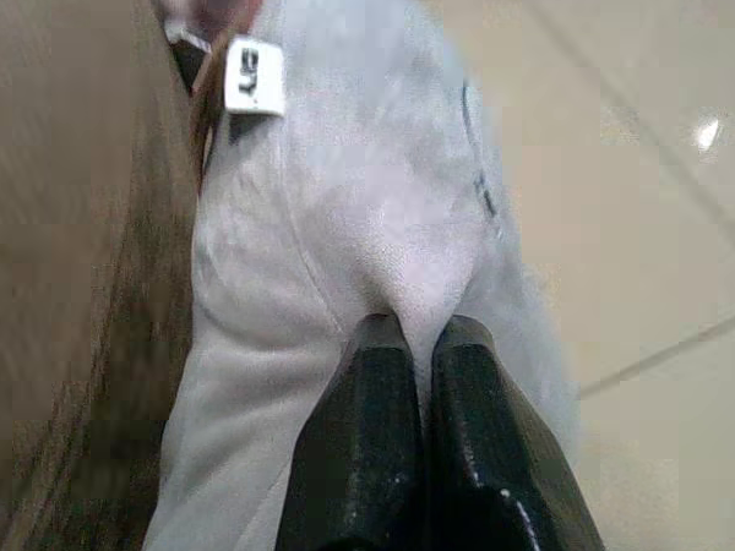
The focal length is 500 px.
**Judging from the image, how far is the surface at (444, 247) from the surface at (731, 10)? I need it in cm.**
98.2 cm

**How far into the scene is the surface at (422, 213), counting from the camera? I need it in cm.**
11.5 cm

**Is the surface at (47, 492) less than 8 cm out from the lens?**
no

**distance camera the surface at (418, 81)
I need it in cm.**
16.1 cm

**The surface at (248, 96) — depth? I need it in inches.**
6.5 in

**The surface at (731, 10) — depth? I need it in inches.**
31.4 in

